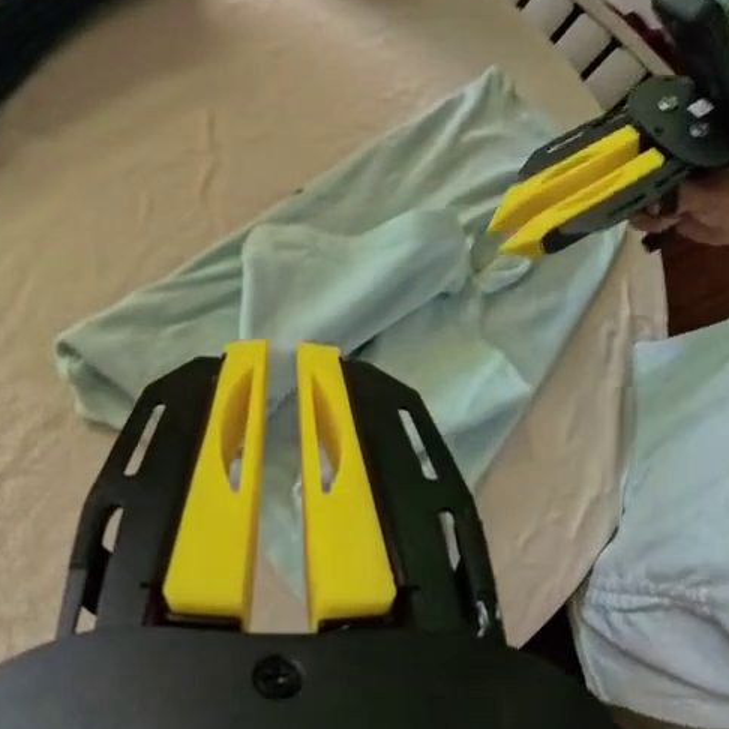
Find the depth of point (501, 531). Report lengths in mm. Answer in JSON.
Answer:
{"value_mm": 291}
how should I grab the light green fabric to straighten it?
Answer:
pinch an edge and pull gently
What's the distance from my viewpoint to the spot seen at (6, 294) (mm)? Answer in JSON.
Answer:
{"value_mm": 190}
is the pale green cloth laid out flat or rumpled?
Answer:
rumpled, partly folded over
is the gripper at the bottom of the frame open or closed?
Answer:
nearly closed, small gap
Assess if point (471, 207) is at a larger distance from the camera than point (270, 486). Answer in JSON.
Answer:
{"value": true}
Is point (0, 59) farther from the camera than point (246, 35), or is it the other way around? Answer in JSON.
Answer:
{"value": "point (246, 35)"}
